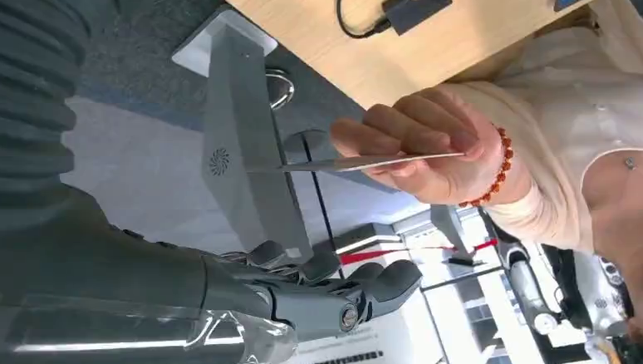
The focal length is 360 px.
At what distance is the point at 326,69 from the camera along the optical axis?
0.49 meters

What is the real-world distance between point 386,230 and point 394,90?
211.45 inches

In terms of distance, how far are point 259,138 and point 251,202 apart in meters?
0.27

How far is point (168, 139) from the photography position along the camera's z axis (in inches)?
74.42

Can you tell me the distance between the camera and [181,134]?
1.88 meters

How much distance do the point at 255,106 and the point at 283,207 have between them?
15.07 inches

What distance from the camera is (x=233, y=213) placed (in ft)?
3.63

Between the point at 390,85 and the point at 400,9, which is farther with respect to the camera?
the point at 390,85

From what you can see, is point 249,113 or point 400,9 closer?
point 400,9

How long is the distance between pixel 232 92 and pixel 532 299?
156.0 centimetres

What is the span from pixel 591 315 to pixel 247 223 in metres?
1.38

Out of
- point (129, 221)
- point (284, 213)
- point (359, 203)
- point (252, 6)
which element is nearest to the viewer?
point (252, 6)

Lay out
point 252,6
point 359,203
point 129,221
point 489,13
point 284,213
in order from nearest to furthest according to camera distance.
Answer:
point 252,6
point 489,13
point 284,213
point 129,221
point 359,203

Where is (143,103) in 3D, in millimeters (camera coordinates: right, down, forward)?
(-795, -350, 1579)

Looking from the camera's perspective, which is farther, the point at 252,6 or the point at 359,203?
the point at 359,203

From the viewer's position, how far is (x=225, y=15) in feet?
4.05

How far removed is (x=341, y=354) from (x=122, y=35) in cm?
467.1

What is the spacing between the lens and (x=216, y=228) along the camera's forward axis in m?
3.48

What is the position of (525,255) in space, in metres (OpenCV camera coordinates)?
(0.938, 0.339, 1.664)

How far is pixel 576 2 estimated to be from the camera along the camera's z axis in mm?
486

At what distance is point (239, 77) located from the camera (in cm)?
124.6

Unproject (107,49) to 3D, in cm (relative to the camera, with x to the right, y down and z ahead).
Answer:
(-76.1, -47.2, 125.4)

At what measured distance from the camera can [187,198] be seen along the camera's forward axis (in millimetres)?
2664
